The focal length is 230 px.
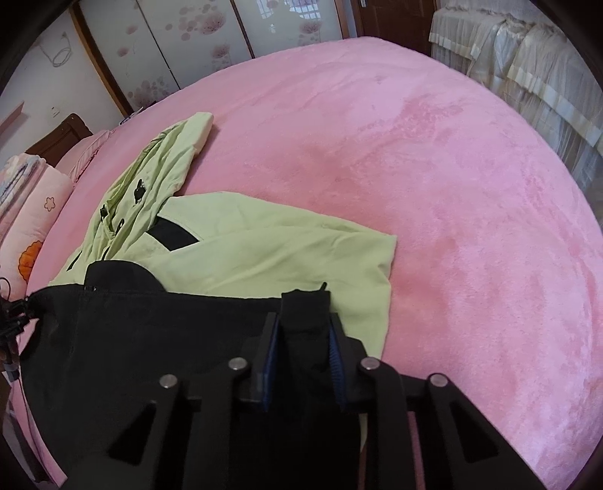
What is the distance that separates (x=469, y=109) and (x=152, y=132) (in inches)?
30.95

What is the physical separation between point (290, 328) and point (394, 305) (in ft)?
0.199

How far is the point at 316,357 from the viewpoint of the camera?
11.0 cm

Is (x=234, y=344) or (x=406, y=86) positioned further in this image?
(x=406, y=86)

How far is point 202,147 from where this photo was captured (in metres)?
0.298

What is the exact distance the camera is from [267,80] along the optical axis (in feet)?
1.523

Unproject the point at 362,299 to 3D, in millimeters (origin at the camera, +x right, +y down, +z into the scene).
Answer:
(34, 23, 126)

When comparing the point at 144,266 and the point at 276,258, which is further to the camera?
the point at 144,266

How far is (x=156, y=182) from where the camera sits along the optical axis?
0.233m

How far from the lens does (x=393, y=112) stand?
238 millimetres

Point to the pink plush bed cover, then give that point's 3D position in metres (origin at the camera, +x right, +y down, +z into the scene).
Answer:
[433,158], at (0.126, -0.097, 0.181)

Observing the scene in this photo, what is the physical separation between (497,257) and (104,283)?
0.349 meters

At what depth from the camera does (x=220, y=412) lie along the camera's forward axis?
0.167 ft

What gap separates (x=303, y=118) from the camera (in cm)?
27.2

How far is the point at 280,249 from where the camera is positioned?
151 millimetres

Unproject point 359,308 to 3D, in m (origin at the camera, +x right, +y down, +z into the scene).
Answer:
(0.032, 0.028, 0.124)

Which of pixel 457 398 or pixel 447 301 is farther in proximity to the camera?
pixel 447 301

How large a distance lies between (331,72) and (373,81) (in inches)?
5.18
